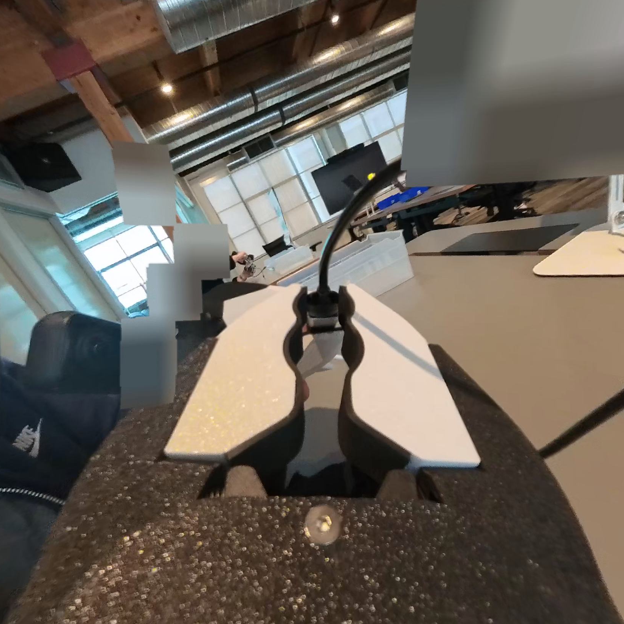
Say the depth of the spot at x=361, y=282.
About 623 mm from the camera.
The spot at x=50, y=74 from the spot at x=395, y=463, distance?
Just about 3841 mm.
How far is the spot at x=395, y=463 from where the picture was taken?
Approximately 66 mm.
